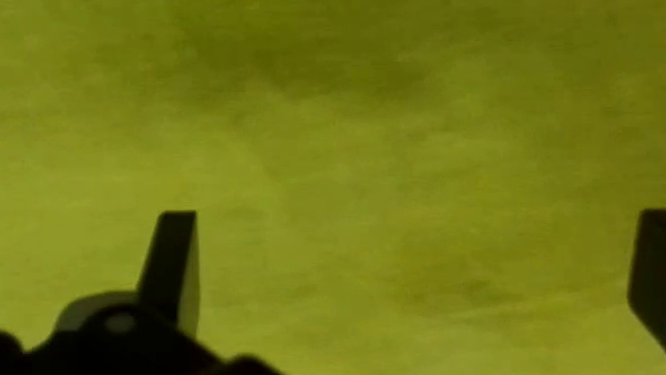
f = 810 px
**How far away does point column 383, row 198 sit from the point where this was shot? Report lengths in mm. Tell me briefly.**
Somewhere near 219 mm.

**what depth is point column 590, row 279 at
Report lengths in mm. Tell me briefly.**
Somewhere near 232 mm.

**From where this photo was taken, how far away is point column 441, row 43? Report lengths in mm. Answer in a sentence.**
The depth is 203 mm.

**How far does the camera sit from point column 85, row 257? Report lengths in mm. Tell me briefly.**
About 237 mm.

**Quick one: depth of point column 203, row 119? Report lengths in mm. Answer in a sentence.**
I'd say 206 mm.

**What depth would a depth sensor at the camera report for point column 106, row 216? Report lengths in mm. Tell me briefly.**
Somewhere near 226 mm.

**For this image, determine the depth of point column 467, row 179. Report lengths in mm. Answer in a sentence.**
The depth is 218 mm.

